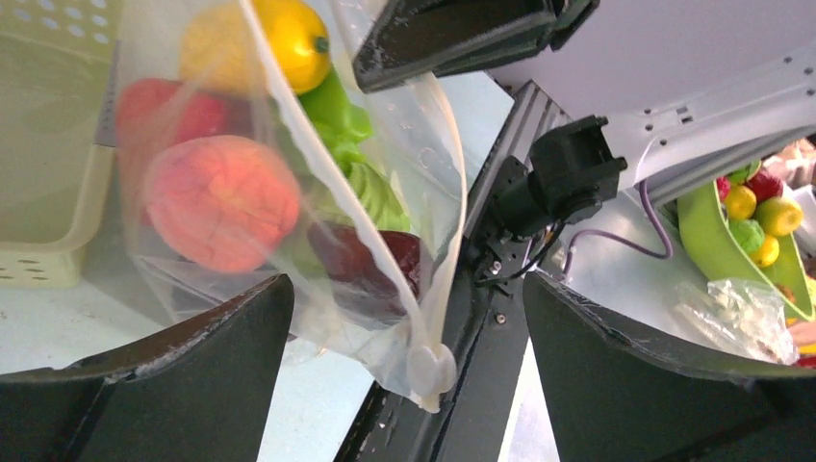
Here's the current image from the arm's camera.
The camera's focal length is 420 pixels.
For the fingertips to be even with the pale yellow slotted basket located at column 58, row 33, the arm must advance 22 centimetres.
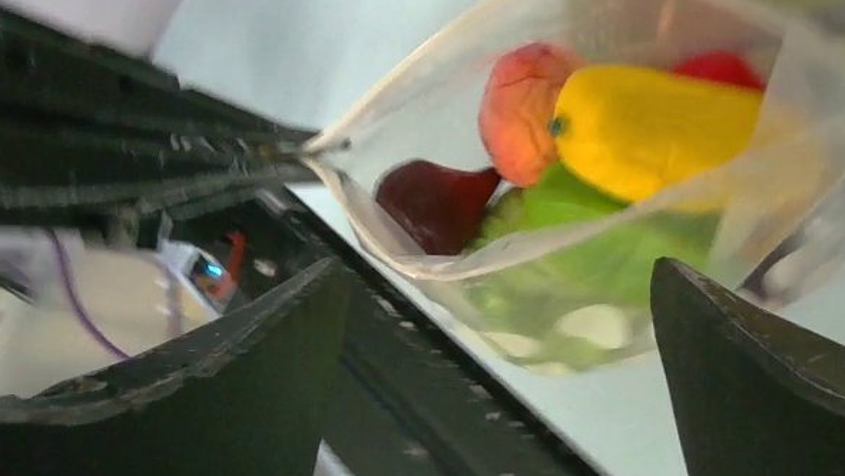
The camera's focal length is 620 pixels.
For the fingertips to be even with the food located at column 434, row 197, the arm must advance 9 centimetres.
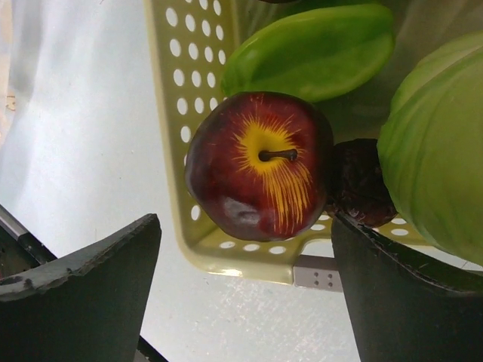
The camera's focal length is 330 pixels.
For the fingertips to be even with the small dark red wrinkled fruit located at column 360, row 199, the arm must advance 2 centimetres.
